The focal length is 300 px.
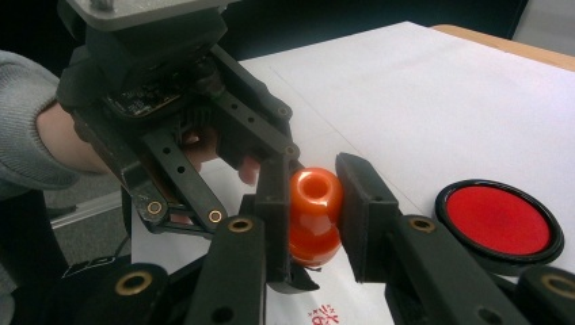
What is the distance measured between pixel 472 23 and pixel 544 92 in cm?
92.9

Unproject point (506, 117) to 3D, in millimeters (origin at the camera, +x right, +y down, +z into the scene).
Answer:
(214, -44, 285)

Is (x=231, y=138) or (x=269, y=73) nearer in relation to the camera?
(x=231, y=138)

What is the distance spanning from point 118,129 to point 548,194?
27.6cm

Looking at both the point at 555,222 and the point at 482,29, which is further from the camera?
the point at 482,29

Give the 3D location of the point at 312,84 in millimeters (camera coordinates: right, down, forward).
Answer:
(33, -100, 381)

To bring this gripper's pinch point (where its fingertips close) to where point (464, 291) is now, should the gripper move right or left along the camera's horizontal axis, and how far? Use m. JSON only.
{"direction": "right", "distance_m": 0.019}

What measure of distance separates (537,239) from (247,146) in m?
0.175

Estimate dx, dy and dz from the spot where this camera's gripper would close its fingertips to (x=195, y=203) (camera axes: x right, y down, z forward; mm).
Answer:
(-48, 11, 14)

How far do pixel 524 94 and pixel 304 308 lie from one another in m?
0.327

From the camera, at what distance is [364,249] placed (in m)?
0.069

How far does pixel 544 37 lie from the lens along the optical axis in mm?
1317

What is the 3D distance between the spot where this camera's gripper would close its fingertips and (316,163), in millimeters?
149

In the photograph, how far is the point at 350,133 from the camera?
0.954ft

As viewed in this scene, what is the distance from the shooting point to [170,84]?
0.143 m

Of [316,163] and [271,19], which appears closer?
[316,163]

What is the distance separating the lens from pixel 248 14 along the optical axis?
20.65 inches

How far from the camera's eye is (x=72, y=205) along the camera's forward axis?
1.264 m

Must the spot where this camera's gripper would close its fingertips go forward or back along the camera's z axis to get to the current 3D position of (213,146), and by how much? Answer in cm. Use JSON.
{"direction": "forward", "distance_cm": 6.0}

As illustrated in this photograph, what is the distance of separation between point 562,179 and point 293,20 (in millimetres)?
500

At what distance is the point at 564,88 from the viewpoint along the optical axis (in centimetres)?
31.4

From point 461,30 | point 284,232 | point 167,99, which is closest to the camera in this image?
point 284,232

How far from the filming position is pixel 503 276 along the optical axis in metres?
0.167

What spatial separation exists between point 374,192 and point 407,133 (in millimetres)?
233

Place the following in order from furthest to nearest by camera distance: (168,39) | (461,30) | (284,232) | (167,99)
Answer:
(461,30), (167,99), (168,39), (284,232)

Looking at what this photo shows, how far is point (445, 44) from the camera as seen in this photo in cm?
44.1

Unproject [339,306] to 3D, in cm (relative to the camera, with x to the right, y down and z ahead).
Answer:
(2.9, 8.0, 16.3)
